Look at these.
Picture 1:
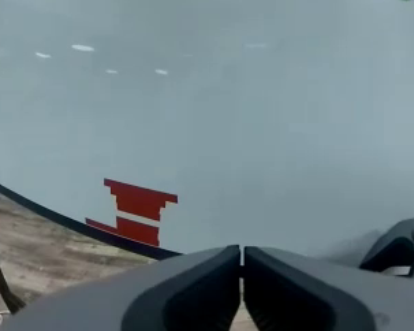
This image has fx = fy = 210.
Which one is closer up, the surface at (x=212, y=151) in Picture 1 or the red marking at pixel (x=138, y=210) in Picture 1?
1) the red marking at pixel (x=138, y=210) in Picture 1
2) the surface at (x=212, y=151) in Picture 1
2
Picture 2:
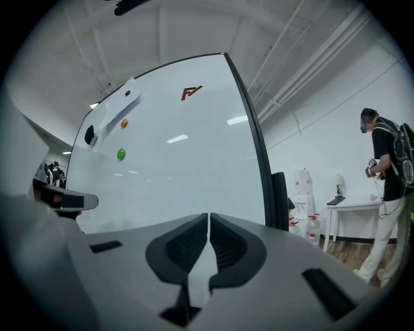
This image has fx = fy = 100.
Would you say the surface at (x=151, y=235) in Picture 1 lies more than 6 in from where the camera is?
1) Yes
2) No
1
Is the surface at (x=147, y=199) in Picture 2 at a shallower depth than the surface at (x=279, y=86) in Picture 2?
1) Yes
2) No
1
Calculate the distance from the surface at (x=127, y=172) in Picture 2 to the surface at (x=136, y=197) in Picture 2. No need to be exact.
3 in
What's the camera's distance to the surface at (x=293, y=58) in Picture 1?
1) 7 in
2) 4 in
1
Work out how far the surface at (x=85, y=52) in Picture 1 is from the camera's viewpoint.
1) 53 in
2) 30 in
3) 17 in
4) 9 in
4
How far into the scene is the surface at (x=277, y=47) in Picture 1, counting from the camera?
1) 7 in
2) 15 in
1
